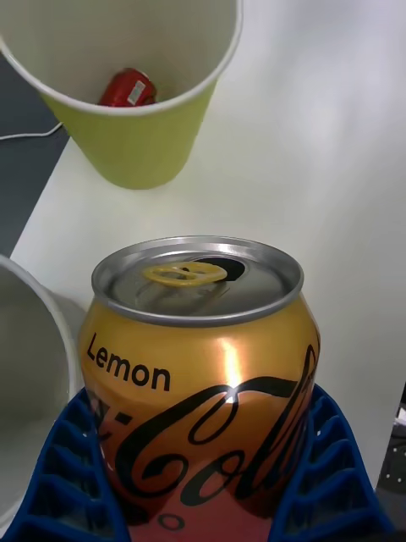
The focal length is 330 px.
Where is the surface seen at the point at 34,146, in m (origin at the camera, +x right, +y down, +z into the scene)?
(-0.631, -0.474, 1.242)

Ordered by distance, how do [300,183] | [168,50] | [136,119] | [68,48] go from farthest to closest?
[300,183] → [168,50] → [68,48] → [136,119]

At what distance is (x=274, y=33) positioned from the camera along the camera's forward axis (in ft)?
1.85

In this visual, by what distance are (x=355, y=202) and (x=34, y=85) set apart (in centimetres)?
47.2

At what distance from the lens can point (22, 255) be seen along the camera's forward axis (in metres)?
0.46

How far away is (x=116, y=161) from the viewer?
0.37m

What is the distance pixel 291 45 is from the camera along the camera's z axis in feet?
1.85

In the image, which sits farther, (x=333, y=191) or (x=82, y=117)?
(x=333, y=191)

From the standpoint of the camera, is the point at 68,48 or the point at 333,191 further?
the point at 333,191

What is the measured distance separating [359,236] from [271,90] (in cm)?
28.1

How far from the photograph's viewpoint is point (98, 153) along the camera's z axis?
0.36 metres

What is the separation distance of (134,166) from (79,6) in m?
0.17

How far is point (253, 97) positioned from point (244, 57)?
0.07 meters

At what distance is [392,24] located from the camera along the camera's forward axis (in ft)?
1.95

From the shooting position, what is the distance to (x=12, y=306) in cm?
43.7

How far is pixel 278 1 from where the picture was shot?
574mm

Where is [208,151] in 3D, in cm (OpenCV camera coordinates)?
(1.1, -18.9, 51.7)

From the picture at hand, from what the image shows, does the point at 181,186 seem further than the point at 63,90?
Yes

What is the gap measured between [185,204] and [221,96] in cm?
19.4

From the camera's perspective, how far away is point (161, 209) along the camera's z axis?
1.620ft

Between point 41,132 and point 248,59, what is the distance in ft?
3.28

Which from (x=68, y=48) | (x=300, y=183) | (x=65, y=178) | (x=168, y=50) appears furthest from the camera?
(x=300, y=183)

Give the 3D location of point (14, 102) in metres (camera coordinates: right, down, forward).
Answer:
(-0.716, -0.651, 1.261)
